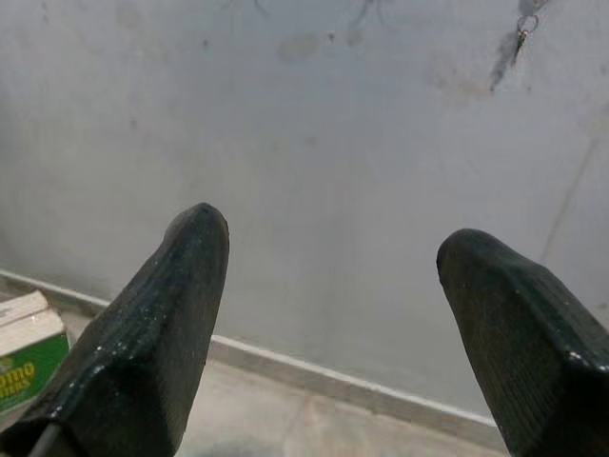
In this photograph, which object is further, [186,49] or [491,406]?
[186,49]

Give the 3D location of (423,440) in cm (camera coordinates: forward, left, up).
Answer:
(94.1, -29.7, -53.9)

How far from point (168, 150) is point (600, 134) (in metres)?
0.833

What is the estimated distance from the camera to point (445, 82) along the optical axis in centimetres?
65.5

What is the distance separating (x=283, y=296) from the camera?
934mm

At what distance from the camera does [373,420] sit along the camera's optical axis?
976 mm

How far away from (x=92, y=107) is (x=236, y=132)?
0.351m

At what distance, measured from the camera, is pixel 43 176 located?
98.9cm

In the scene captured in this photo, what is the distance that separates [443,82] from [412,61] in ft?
0.214

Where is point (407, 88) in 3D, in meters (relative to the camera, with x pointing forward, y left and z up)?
(0.673, -0.183, 0.239)

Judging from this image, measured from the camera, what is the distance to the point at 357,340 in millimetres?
929

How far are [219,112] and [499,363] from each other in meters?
0.812

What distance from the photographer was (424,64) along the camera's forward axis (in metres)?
0.652

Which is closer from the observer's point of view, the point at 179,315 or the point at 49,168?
the point at 179,315

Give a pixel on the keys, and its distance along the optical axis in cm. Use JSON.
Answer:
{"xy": [522, 25], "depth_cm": 59.6}

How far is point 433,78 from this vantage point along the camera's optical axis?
0.657 m

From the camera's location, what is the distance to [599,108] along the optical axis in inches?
24.16
